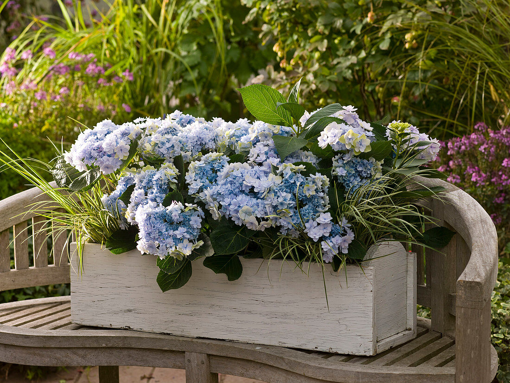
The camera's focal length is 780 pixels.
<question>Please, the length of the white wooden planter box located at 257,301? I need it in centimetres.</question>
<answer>Tip to tip, the white wooden planter box located at 257,301 measures about 79 cm.</answer>
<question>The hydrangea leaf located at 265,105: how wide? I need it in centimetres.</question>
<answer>The real width of the hydrangea leaf located at 265,105 is roughly 8 cm.</answer>
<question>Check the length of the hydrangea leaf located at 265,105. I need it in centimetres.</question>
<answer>The longest measurement of the hydrangea leaf located at 265,105 is around 14 cm.</answer>
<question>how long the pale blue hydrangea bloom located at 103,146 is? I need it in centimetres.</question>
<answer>The longest side of the pale blue hydrangea bloom located at 103,146 is approximately 18 cm.</answer>
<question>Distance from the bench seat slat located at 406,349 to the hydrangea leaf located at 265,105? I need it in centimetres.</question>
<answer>A straight line from the hydrangea leaf located at 265,105 to the bench seat slat located at 406,349 would be 65 cm long.</answer>
